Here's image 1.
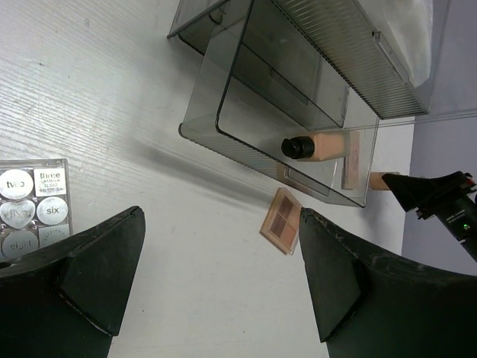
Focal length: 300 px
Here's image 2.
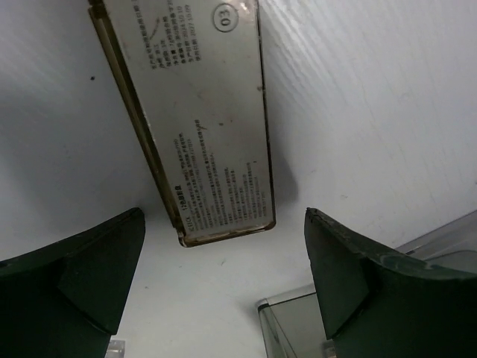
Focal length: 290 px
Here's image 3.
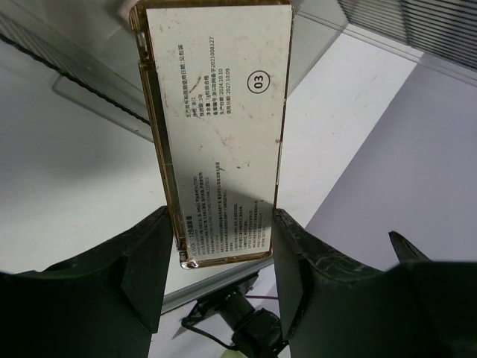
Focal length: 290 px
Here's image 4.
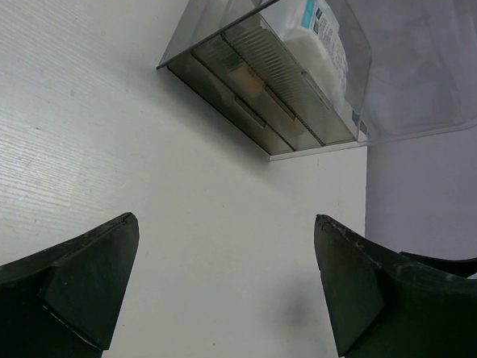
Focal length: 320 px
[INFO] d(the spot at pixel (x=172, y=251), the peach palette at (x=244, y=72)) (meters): 0.232
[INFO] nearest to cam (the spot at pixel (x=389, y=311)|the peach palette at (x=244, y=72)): spot at pixel (x=389, y=311)
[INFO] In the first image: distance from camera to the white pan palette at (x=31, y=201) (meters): 0.199
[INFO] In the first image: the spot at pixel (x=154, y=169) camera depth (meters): 0.275
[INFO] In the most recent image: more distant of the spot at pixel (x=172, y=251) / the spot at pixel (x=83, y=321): spot at pixel (x=172, y=251)
